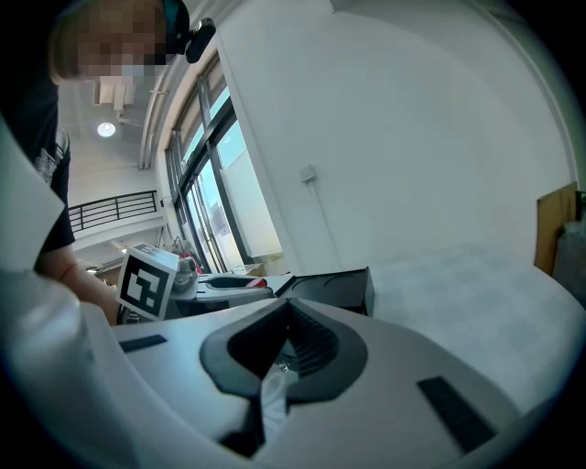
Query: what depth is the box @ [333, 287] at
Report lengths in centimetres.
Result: approx. 32cm
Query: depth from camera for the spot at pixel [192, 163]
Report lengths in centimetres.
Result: approx. 189cm
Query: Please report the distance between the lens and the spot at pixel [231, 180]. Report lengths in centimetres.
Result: approx. 160cm
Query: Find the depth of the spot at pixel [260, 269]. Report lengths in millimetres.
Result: approx. 1313mm
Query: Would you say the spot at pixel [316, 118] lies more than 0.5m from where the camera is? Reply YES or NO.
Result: YES
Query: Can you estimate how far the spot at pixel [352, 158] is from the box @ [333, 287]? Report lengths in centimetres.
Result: approx. 62cm
